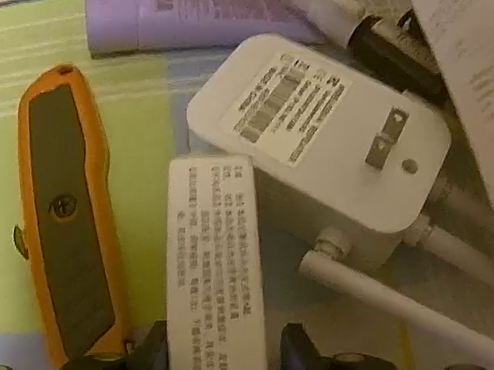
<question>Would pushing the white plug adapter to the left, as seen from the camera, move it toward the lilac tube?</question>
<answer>yes</answer>
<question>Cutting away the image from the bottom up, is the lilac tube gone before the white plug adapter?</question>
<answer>no</answer>
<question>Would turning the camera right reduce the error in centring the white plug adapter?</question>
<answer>yes</answer>
